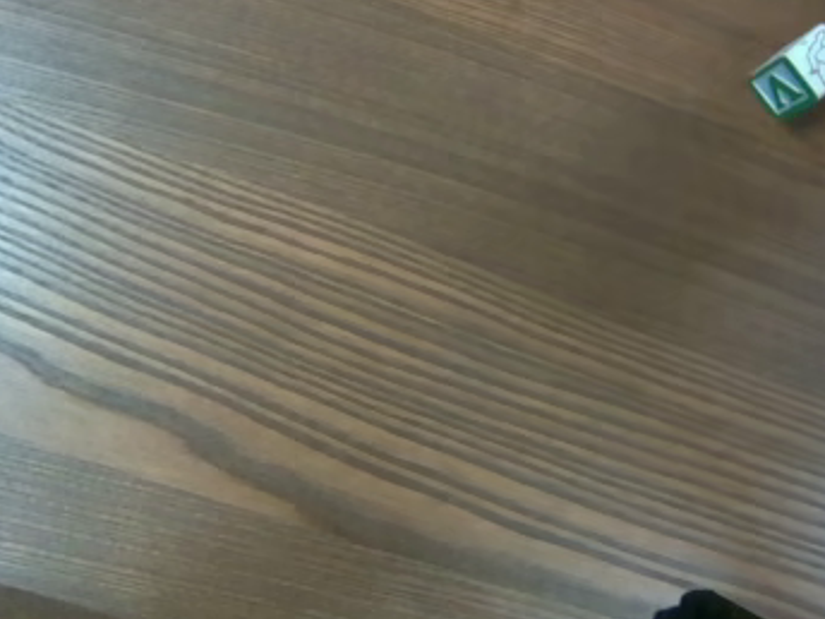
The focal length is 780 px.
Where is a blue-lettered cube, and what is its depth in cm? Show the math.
Pixel: (814, 65)
Opposite edges: (783, 48), (821, 98)
Size in pixels = √((821 − 783)² + (98 − 48)²) = 63 px
Physical size ≈ 3.2 cm
Distance from the camera = focal length × physical size / size in pixels = 780 × 3.2 / 63 = 39.6 cm
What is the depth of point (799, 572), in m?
0.39
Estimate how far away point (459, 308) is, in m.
0.39
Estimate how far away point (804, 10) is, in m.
0.43
